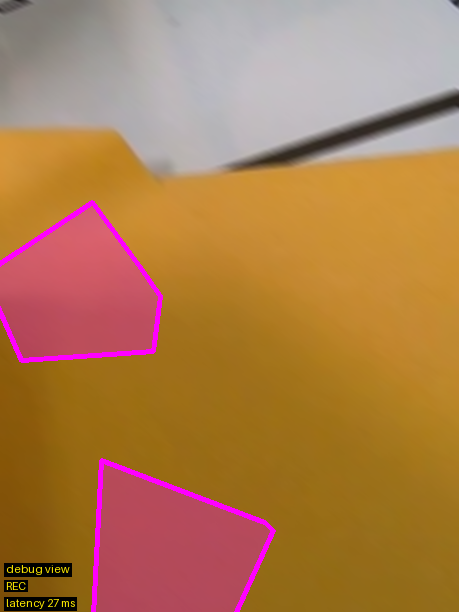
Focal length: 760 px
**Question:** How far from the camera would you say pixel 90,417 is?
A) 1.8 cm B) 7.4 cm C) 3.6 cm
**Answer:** B)

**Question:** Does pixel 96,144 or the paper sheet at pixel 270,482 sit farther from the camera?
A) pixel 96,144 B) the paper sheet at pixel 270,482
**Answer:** A)

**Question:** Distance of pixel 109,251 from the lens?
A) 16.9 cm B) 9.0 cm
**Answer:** B)

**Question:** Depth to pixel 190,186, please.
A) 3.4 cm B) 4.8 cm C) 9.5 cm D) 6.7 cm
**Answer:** C)

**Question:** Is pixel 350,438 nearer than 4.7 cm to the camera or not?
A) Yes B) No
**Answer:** B)

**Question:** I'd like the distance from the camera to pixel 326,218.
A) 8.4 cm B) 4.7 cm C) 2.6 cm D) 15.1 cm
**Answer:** A)

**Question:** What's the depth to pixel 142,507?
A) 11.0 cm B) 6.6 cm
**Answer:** B)

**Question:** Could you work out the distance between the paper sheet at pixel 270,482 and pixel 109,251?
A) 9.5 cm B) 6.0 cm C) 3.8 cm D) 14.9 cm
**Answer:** C)

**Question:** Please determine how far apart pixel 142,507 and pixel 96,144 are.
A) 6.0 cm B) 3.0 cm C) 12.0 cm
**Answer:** A)

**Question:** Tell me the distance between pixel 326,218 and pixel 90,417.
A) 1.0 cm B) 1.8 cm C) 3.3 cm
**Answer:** C)

